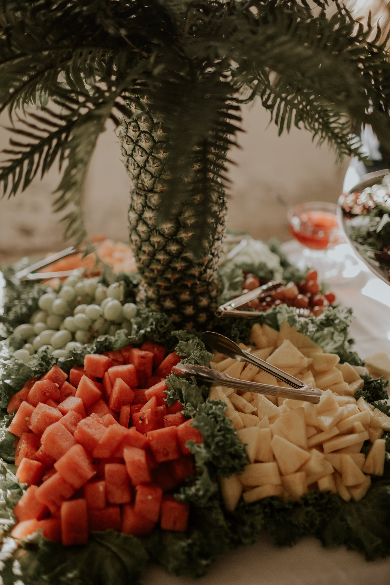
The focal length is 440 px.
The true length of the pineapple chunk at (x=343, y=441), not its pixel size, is 5.3 cm.
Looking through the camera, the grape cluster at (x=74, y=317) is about 55.3 cm away.
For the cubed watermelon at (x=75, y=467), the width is 3.0 cm.
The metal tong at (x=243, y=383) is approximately 3.4 cm in width.
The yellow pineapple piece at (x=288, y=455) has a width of 2.4 cm.
